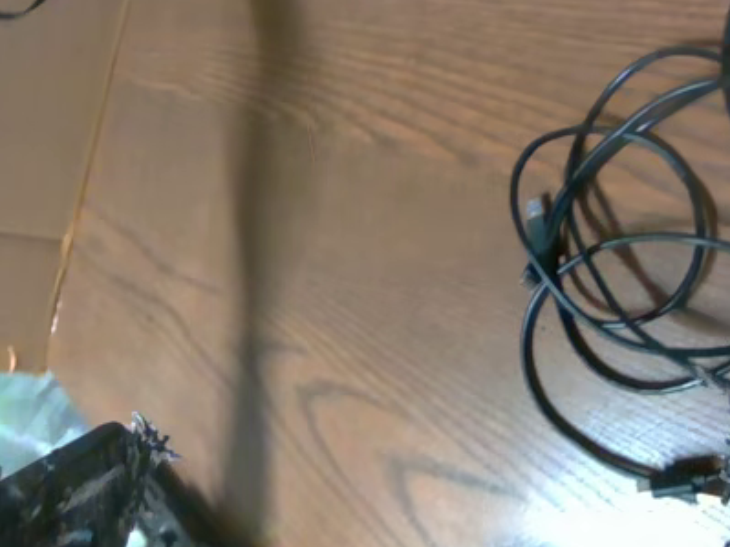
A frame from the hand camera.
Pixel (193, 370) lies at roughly 63.7 centimetres from the camera.
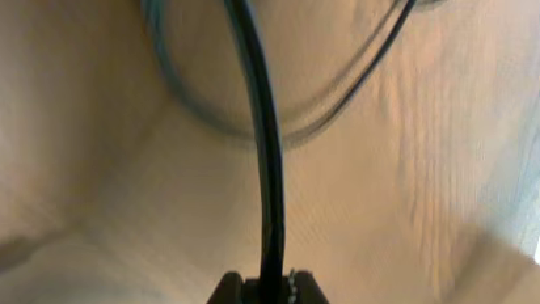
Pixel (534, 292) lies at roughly 105.9 centimetres from the camera.
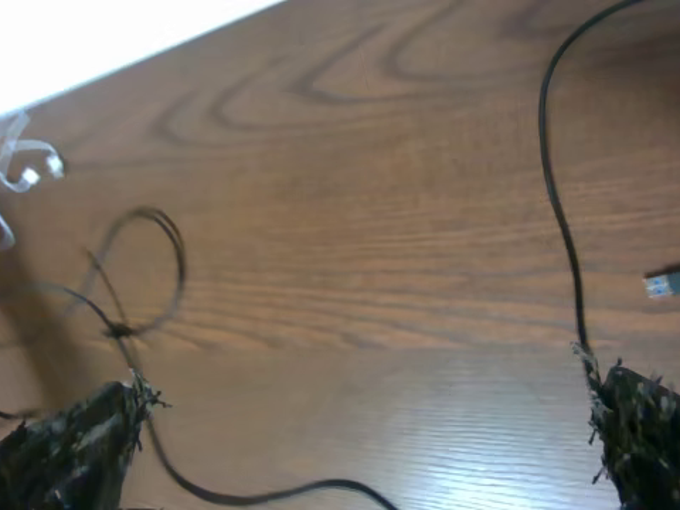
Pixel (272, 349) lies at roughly 42.9 centimetres from the camera.
